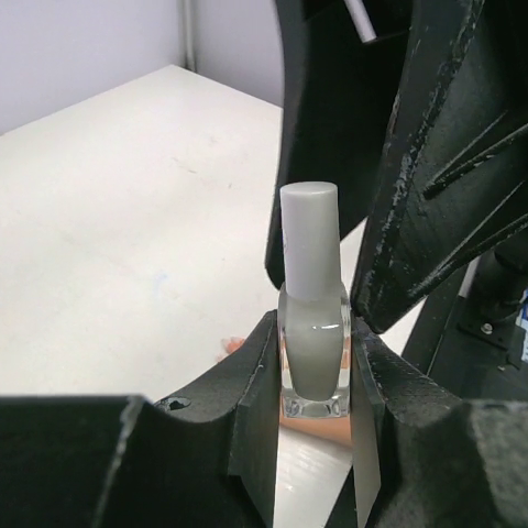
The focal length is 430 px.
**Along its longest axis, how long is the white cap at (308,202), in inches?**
roughly 1.4in

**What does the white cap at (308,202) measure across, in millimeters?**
roughly 15mm

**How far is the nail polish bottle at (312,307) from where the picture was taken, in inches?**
roughly 5.1in

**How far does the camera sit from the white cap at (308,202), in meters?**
roughly 0.112m

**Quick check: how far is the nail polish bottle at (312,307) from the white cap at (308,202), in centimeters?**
roughly 3.4cm

